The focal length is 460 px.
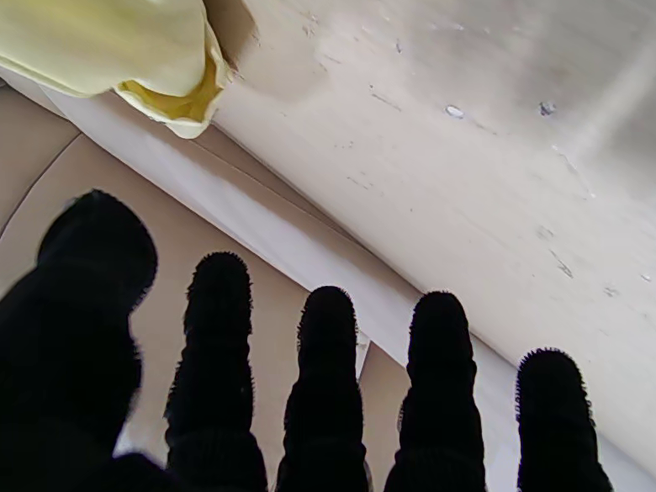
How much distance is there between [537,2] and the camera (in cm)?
12.8

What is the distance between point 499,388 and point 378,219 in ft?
0.668

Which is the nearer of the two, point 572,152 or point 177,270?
point 572,152

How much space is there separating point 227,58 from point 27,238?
30.6 centimetres

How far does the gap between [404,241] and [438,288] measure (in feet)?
0.233

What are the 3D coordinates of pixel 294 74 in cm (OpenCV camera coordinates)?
(-2.1, -10.9, 29.1)

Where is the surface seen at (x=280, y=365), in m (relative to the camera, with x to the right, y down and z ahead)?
(-0.044, 0.112, 0.433)

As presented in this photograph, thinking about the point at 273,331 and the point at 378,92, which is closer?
the point at 378,92

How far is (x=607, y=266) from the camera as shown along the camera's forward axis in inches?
8.11

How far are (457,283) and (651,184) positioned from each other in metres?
0.243

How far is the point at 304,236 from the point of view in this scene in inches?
19.08

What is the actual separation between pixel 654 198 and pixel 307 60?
0.189 meters

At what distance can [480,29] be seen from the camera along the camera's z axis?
15.1 centimetres

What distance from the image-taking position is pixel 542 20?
131 millimetres

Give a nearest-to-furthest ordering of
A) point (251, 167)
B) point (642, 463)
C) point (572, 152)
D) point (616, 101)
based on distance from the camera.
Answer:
1. point (616, 101)
2. point (572, 152)
3. point (642, 463)
4. point (251, 167)

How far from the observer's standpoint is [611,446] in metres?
0.418

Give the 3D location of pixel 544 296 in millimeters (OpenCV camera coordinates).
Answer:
(134, 31, 281)

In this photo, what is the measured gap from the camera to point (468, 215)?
0.271 m

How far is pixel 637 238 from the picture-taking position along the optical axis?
175 millimetres

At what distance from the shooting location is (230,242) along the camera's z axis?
1.613 ft

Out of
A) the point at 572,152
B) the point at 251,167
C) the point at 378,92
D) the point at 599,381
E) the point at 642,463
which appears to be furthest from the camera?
the point at 251,167

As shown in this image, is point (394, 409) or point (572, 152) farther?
point (394, 409)
